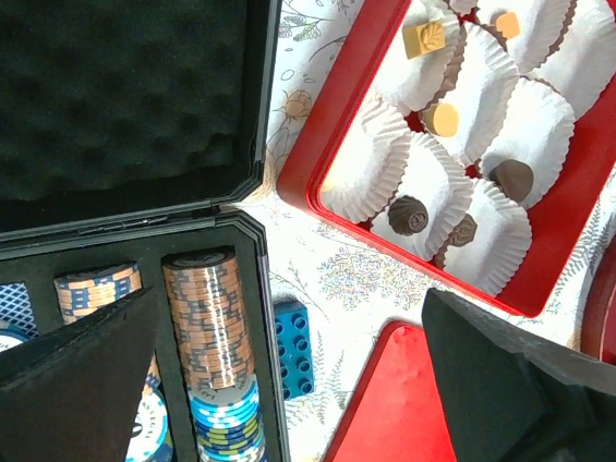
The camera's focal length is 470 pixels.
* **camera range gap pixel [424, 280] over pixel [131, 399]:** 0.25m.
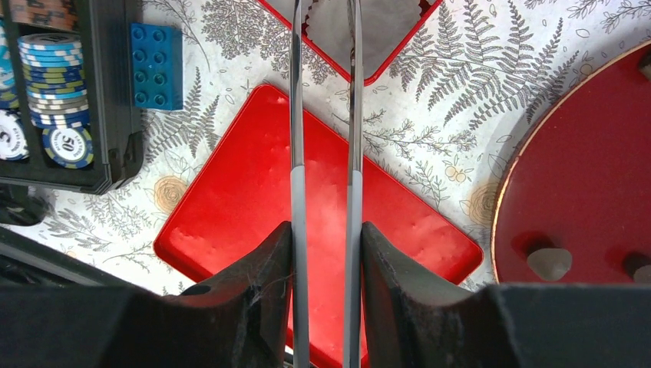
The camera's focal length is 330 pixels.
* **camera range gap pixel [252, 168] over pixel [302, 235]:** 0.17m.
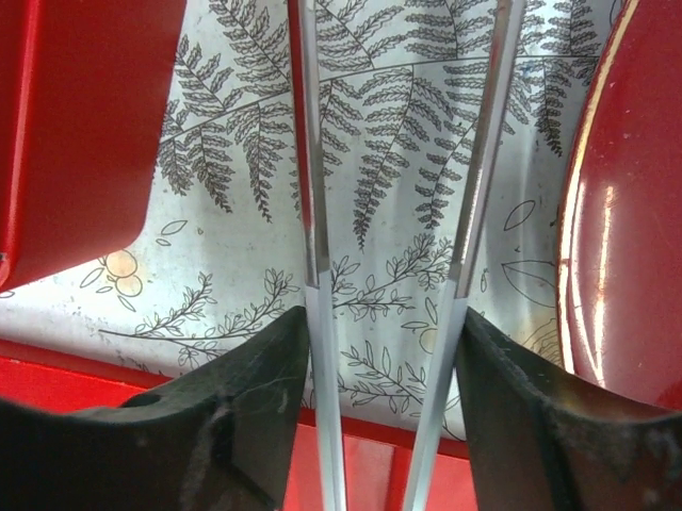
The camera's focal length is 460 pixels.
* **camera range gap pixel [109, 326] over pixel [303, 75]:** 0.02m.
